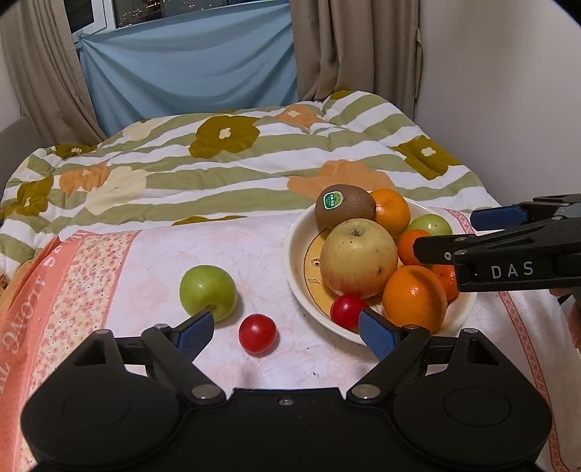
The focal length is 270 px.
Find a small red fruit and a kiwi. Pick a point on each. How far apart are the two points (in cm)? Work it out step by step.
Small red fruit: pixel (258, 333), depth ≈ 21.3 cm
Kiwi: pixel (345, 211), depth ≈ 25.8 cm
Offset in the image plane ≈ 13.3 cm
Depth offset = 25.8 - 21.3 = 4.5 cm
Total distance = sqrt(offset in the image plane^2 + depth offset^2) = sqrt(13.3^2 + 4.5^2) = 14.0 cm
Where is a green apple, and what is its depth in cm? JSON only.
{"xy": [208, 292], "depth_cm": 22.0}
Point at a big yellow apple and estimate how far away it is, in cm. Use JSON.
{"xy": [358, 258], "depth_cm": 21.4}
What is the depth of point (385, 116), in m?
0.90
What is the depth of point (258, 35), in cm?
103.4
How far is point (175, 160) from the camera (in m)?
0.82
